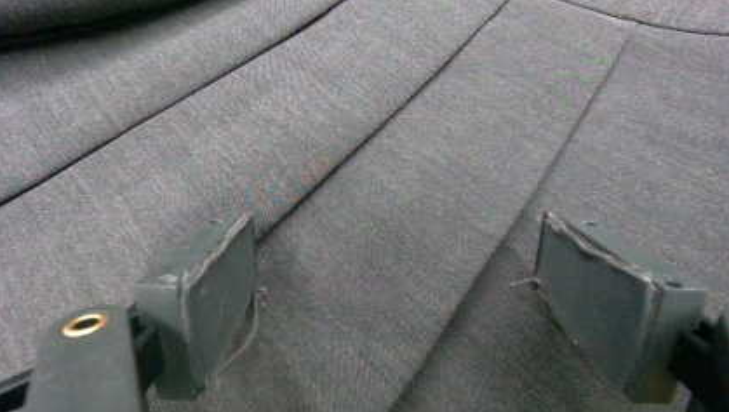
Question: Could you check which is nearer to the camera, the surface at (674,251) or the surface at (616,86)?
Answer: the surface at (674,251)

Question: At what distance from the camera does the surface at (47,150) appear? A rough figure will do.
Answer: 4 inches

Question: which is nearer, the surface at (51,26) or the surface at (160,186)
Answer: the surface at (160,186)

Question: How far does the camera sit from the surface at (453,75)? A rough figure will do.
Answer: 6 inches

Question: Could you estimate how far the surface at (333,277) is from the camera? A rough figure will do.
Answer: 3 inches

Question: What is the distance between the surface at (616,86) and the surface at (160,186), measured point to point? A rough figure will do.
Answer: 6 inches

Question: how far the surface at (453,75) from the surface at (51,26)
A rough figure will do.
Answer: 6 inches

